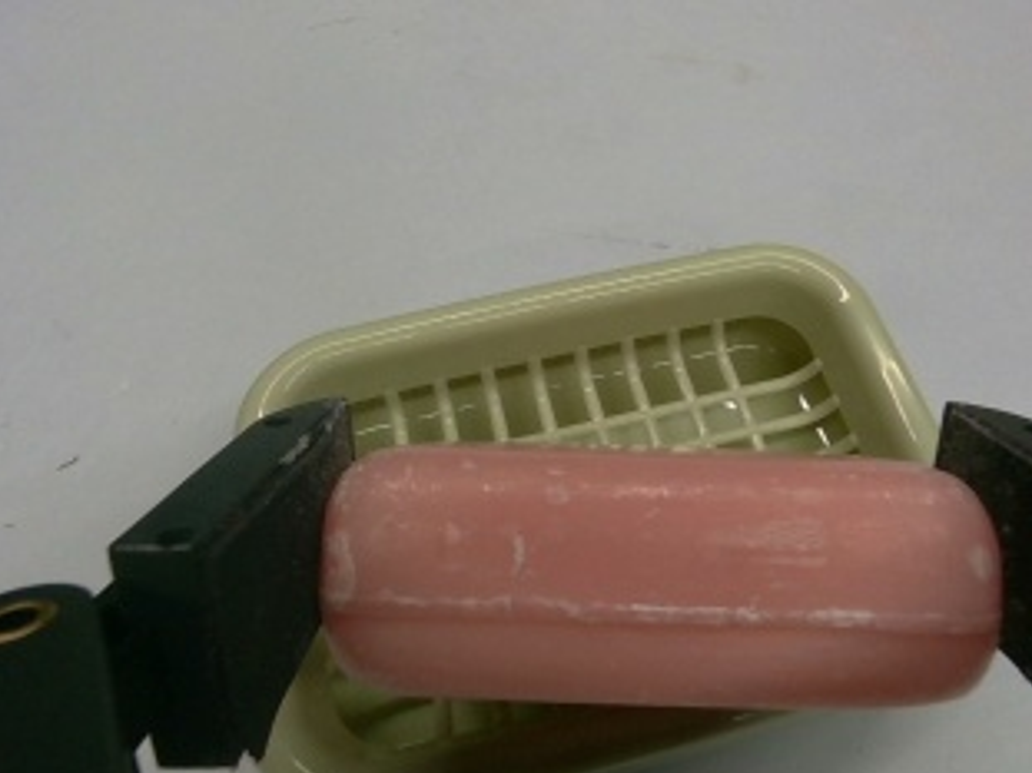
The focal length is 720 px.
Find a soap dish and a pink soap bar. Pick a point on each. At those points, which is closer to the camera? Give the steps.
Soap dish: pixel (718, 350), depth ≈ 15.1 cm
Pink soap bar: pixel (549, 572), depth ≈ 7.5 cm
Depths: 7.5 < 15.1
Closer to the camera: pink soap bar
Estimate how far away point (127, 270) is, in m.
0.184
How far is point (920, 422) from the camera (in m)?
0.127
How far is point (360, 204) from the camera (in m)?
0.195
